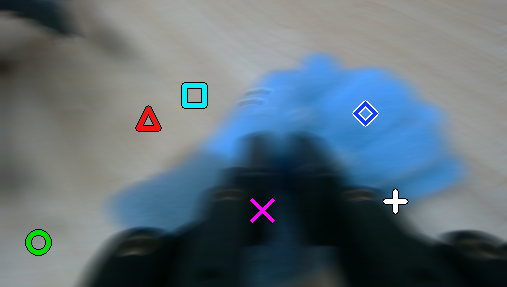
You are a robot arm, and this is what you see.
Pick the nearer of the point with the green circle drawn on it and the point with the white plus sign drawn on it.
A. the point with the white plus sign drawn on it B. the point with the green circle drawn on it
A. the point with the white plus sign drawn on it
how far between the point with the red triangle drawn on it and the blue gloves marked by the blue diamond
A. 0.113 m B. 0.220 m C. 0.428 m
A. 0.113 m
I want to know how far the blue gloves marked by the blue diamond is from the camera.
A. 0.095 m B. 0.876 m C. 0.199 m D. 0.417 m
A. 0.095 m
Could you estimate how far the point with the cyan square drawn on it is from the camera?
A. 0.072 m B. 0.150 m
B. 0.150 m
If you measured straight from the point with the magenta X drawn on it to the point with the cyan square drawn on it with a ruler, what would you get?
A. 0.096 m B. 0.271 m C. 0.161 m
A. 0.096 m
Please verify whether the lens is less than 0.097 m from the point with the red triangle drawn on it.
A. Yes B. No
B. No
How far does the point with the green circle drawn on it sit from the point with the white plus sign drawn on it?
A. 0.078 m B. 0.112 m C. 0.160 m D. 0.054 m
C. 0.160 m
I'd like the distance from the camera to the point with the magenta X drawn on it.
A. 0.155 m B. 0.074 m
B. 0.074 m
